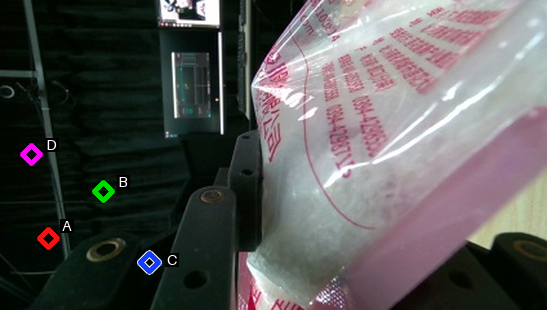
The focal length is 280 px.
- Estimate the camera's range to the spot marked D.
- 1.92 m
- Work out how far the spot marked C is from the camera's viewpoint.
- 0.07 m
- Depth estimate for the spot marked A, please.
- 2.08 m
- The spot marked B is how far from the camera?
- 2.01 m
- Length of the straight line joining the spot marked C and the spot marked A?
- 2.68 m
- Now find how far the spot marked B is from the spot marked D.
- 0.53 m
